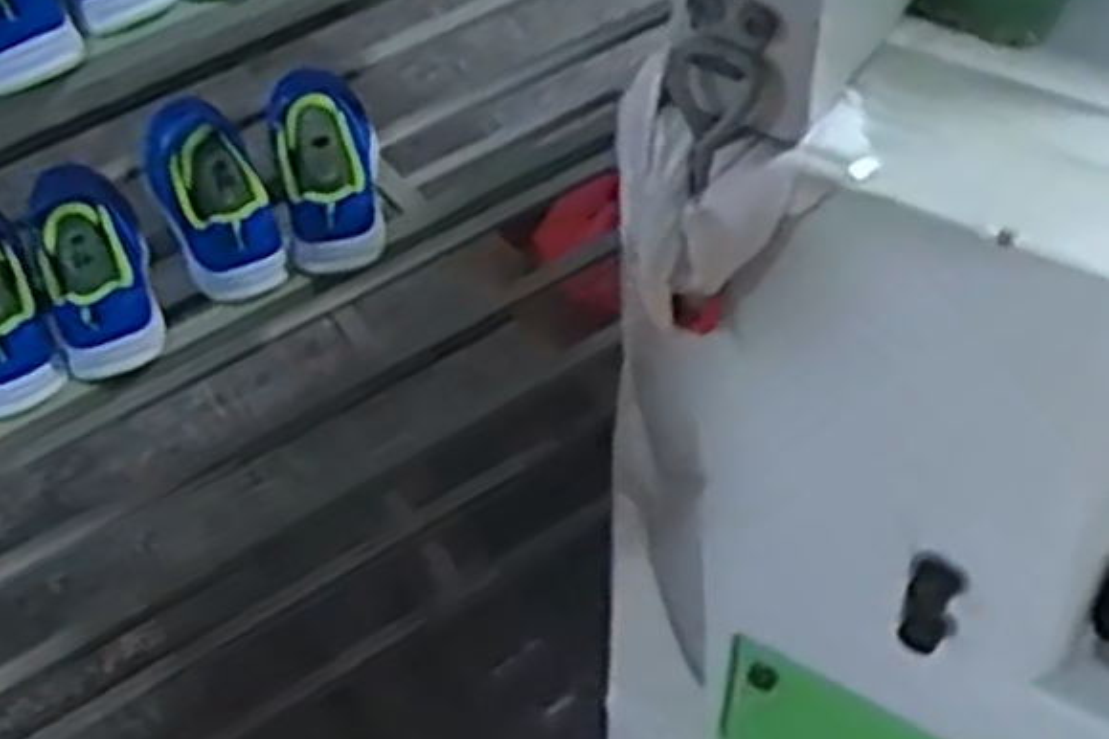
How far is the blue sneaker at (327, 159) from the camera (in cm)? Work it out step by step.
Edge pixels: (308, 68), (344, 273)
Actual size across the line of sight ≈ 14.7 cm
Apparent size = √((344 - 308)² + (273 - 68)²) = 208 px
Focal length ≈ 1440 px
Distance from the camera = focal length × actual size / apparent size = 1440 × 14.7 / 208 = 101.8 cm
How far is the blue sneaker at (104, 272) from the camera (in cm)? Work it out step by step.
Edge pixels: (62, 164), (126, 374)
Actual size across the line of sight ≈ 14.7 cm
Apparent size = √((126 - 62)² + (374 - 164)²) = 220 px
Distance from the camera = focal length × actual size / apparent size = 1440 × 14.7 / 220 = 96.2 cm
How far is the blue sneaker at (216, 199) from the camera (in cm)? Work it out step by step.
Edge pixels: (168, 103), (260, 296)
Actual size across the line of sight ≈ 14.8 cm
Apparent size = √((260 - 168)² + (296 - 103)²) = 214 px
Distance from the camera = focal length × actual size / apparent size = 1440 × 14.8 / 214 = 99.6 cm
